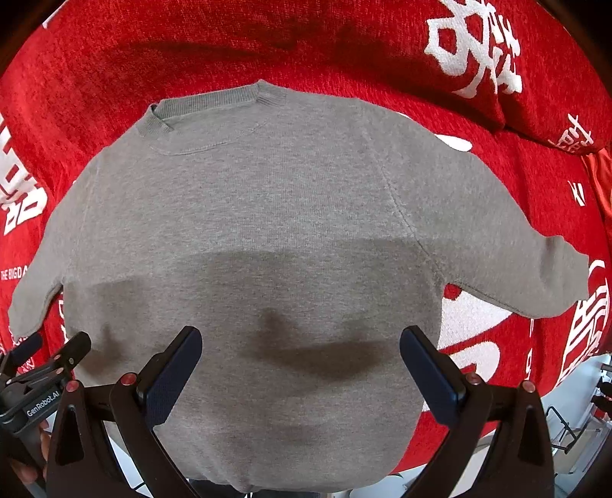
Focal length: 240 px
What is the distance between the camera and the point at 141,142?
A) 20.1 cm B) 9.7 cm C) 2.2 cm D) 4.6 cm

A

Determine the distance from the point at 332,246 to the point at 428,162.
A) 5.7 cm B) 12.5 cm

B

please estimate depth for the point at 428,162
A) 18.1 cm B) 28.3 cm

A

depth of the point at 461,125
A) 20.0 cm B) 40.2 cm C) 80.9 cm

A

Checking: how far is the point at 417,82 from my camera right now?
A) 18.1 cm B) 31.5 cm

A

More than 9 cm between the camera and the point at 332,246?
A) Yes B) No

A

